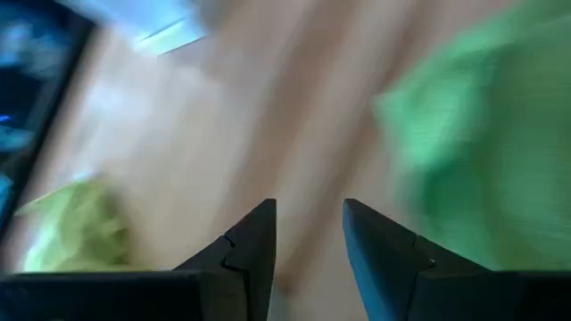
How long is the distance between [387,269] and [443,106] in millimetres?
110

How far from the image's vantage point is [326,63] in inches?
7.55

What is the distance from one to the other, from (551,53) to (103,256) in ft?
1.095

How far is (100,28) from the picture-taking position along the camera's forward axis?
14.67 inches

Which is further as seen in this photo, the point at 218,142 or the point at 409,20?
the point at 218,142

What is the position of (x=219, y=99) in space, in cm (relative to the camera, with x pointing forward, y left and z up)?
(23.6, 5.6, 5.2)

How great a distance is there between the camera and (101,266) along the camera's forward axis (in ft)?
0.801

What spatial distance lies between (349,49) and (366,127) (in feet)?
0.181

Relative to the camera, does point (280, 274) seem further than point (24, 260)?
No

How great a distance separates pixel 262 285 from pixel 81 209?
0.871ft

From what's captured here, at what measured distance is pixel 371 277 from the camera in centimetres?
8.0

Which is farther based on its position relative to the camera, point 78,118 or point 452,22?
point 78,118

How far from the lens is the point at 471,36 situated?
5.91 inches

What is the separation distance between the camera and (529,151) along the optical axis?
0.419 feet

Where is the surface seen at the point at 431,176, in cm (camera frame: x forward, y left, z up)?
(14.5, -7.3, -0.7)

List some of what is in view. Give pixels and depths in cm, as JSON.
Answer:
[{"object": "table", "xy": [308, 241], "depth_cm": 17.3}]

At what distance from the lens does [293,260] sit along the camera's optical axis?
0.175 metres

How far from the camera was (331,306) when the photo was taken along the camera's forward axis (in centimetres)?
15.8
